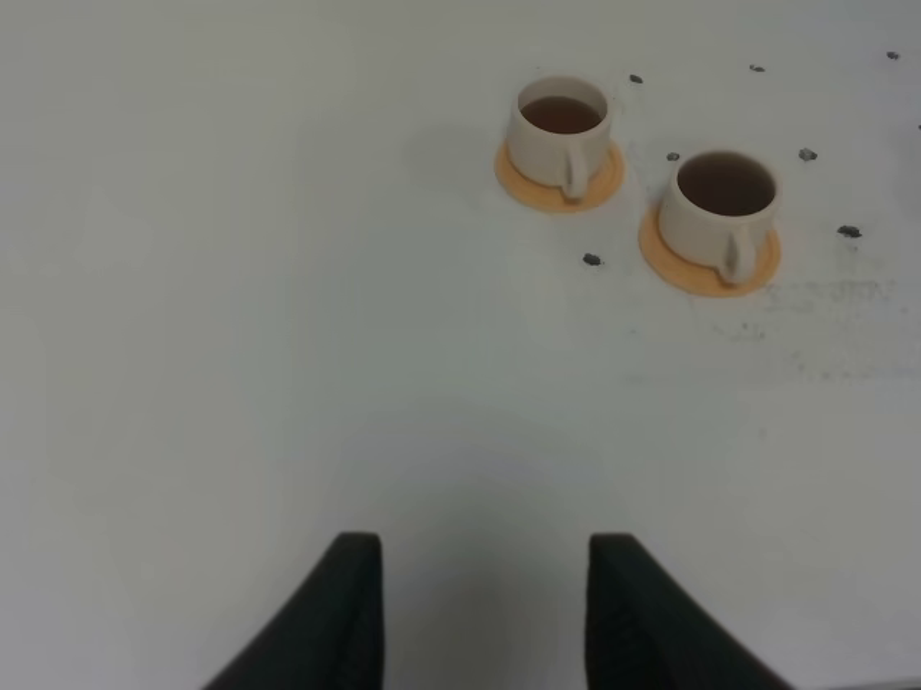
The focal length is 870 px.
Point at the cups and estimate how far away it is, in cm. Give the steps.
Location: (561, 128)
Endpoints: (533, 180), (585, 81)
Apparent span = sqrt((585 - 533)^2 + (180 - 81)^2) = 112 px
True span: about 6.5 cm
Depth = focal length * true span / apparent span = 870 * 6.5 / 112 = 50.5 cm
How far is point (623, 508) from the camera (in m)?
0.397
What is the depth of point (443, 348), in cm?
45.7
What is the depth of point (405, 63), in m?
0.608
